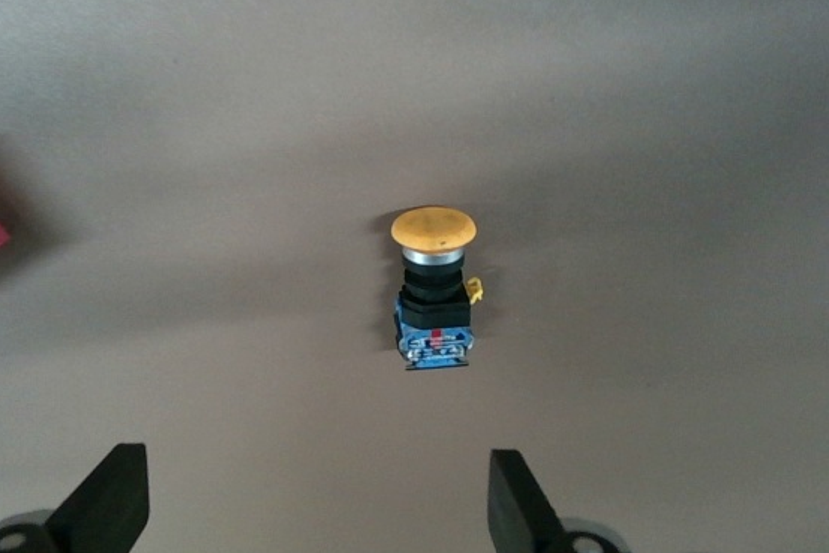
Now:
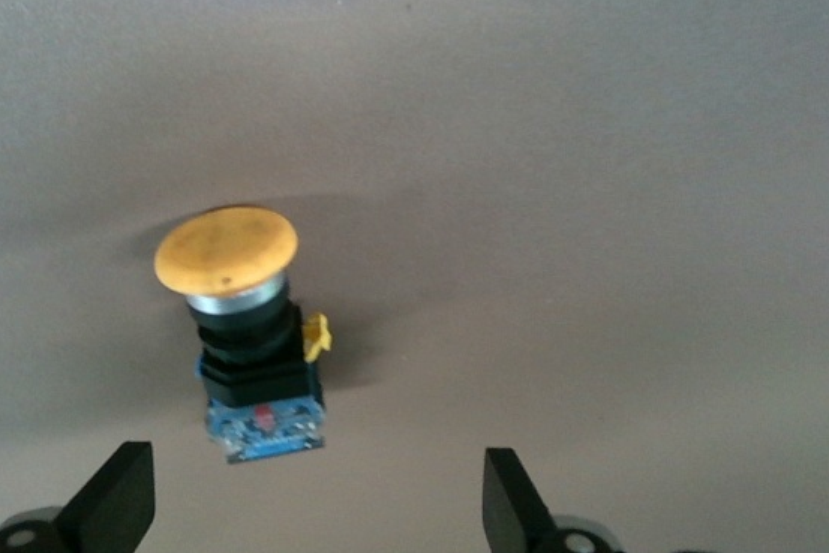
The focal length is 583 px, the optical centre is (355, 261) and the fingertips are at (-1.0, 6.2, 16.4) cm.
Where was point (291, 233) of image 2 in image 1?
[473, 223]
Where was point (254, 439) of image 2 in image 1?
[427, 354]
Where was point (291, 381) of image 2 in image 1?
[458, 315]
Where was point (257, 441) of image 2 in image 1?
[428, 355]
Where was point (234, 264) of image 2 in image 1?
[446, 235]
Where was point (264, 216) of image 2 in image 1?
[455, 213]
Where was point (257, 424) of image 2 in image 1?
[431, 343]
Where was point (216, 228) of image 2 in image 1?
[427, 216]
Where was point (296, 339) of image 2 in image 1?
[461, 290]
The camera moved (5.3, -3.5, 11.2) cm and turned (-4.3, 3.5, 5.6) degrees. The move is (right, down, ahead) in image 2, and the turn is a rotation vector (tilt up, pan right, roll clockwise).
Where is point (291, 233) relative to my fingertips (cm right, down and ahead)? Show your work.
Same point in image 1: (473, 223)
Lens distortion: small
Corrected for the turn = (473, 223) rotated by (4.3, -3.5, -5.6) degrees = (431, 170)
Shift in x = 431 - 291 = 140 px
Pixels from centre = 431 - 355 = 76 px
Depth = (focal length * move right - pixels from centre * move ahead) / shift = (583 * 5.3 - 76 * 11.2) / 140 = (3089.9 - 851.2) / 140 = 2238.7 / 140 = 16.0 cm
Right of the camera = (x - centre x) * depth / focal length = (291 - 355) * 16.0 / 583 = -1.8 cm
Down from the camera = (y - centre y) * depth / focal length = (233 - 261) * 16.0 / 583 = -0.8 cm
Offset = (right, down, depth) - fingertips = (-1.8, -0.8, 16.0) - (-1.0, 6.2, 16.4) = (-0.8, -7.0, -0.4) cm
Between the fingers? no
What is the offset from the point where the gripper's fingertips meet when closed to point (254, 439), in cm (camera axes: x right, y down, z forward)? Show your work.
Same point in image 1: (427, 354)
Lens distortion: small
Corrected for the turn = (427, 354) rotated by (4.3, -3.5, -5.6) degrees = (397, 304)
Shift in x = 397 - 254 = 143 px
Pixels from centre = 397 - 355 = 42 px
Depth = (focal length * move right - pixels from centre * move ahead) / shift = (583 * 5.3 - 42 * 11.2) / 143 = (3089.9 - 470.4) / 143 = 2619.5 / 143 = 18.3 cm
Right of the camera = (x - centre x) * depth / focal length = (254 - 355) * 18.3 / 583 = -3.2 cm
Down from the camera = (y - centre y) * depth / focal length = (439 - 261) * 18.3 / 583 = 5.6 cm
Offset = (right, down, depth) - fingertips = (-3.2, 5.6, 18.3) - (-1.0, 6.2, 16.4) = (-2.2, -0.6, 1.9) cm
Between the fingers? no
